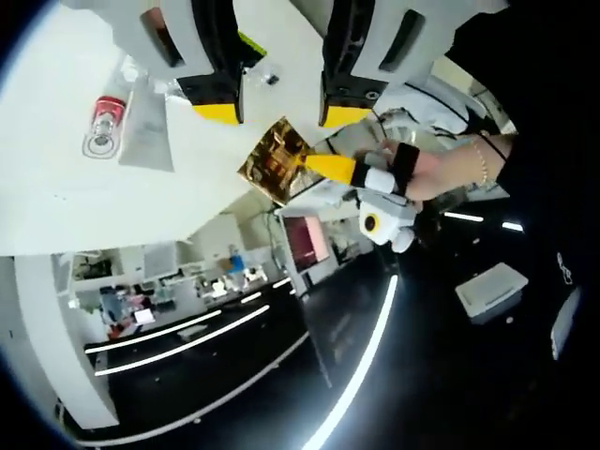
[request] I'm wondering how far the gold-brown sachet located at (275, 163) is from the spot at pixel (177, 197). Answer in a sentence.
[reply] The 3D distance between the spot at pixel (177, 197) and the gold-brown sachet located at (275, 163) comes to 56.2 centimetres.
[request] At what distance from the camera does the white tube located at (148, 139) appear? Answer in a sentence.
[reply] The white tube located at (148, 139) appears at a camera distance of 14.4 centimetres.
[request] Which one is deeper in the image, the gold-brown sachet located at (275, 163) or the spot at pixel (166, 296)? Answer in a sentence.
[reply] For the spot at pixel (166, 296) versus the gold-brown sachet located at (275, 163), the deeper object is the spot at pixel (166, 296).
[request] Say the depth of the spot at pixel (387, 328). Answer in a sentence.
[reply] Looking through the camera, the spot at pixel (387, 328) is about 244.9 centimetres away.
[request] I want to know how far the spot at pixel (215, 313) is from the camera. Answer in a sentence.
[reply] From where the picture was taken, the spot at pixel (215, 313) is about 463.7 centimetres away.
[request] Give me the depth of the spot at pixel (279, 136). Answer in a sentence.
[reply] The distance from the camera to the spot at pixel (279, 136) is 16.0 centimetres.
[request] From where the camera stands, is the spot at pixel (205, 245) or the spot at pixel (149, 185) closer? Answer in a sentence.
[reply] Weighing the spot at pixel (205, 245) against the spot at pixel (149, 185) for camera distance, the nearer is the spot at pixel (149, 185).
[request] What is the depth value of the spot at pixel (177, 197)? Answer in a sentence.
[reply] The distance between the lens and the spot at pixel (177, 197) is 59.4 centimetres.
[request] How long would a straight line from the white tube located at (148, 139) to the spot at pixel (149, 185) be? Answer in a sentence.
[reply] A straight line from the white tube located at (148, 139) to the spot at pixel (149, 185) would be 39.9 centimetres long.
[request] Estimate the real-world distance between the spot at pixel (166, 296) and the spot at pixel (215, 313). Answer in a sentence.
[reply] The direct distance between the spot at pixel (166, 296) and the spot at pixel (215, 313) works out to 145.7 centimetres.
